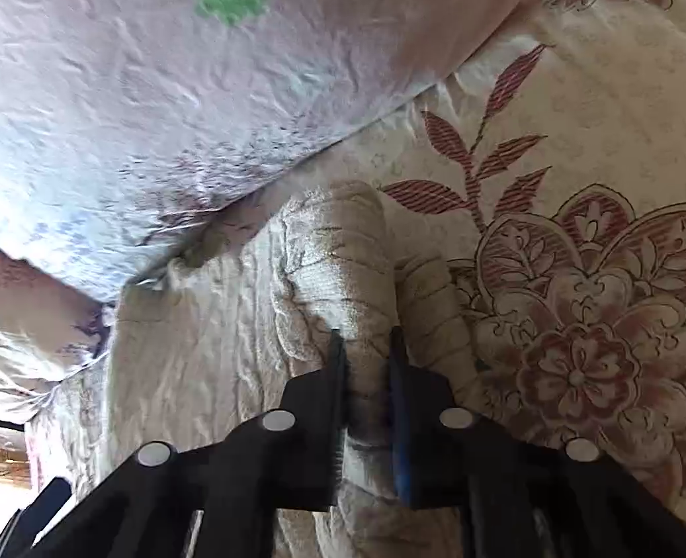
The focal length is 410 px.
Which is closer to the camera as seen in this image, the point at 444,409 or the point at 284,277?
the point at 444,409

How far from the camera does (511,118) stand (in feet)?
0.492

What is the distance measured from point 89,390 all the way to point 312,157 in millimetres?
337

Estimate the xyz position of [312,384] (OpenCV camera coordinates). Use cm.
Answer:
(-0.8, 2.6, 9.8)

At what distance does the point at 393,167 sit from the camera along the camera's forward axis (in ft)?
0.589

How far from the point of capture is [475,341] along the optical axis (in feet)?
0.469

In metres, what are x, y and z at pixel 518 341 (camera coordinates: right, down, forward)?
(0.061, 0.023, 0.133)

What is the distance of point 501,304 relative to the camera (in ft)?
0.456

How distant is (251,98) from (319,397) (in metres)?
0.104

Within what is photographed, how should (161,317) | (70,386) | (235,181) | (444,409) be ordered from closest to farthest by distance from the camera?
(444,409) → (235,181) → (161,317) → (70,386)

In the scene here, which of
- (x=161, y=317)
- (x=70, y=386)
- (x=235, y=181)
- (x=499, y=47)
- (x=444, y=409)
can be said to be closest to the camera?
(x=444, y=409)

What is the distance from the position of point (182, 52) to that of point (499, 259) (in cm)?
13.2

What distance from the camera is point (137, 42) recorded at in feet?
0.324

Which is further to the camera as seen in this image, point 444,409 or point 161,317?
point 161,317

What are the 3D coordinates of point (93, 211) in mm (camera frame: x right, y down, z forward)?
(-126, -31, 176)

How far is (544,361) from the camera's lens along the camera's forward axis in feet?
0.411

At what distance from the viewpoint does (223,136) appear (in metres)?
0.151

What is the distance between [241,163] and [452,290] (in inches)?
4.26

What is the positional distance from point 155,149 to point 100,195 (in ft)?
0.150

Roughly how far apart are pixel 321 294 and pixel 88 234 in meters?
0.156

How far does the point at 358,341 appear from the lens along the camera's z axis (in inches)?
4.31

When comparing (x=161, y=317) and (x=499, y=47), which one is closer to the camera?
(x=499, y=47)

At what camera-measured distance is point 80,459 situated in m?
0.353
